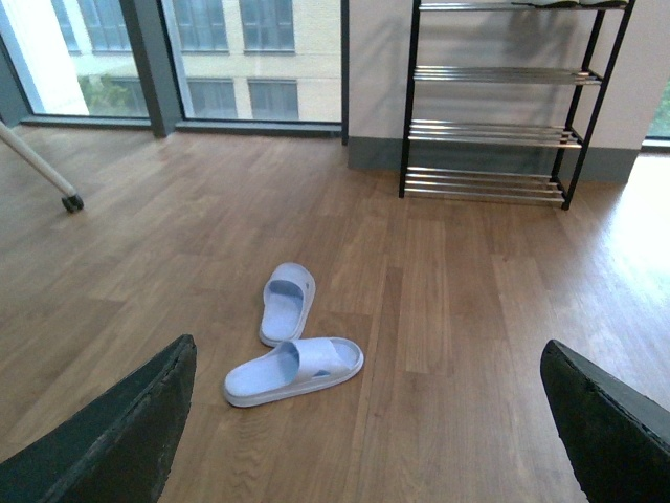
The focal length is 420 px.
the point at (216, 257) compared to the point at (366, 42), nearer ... the point at (216, 257)
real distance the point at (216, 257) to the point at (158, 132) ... 4 ft
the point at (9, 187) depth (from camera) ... 5 ft
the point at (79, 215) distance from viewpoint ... 4 ft
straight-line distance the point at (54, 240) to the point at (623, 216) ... 5 ft
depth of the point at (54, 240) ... 4 ft
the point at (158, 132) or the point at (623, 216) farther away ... the point at (158, 132)
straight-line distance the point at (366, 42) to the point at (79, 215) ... 3 ft
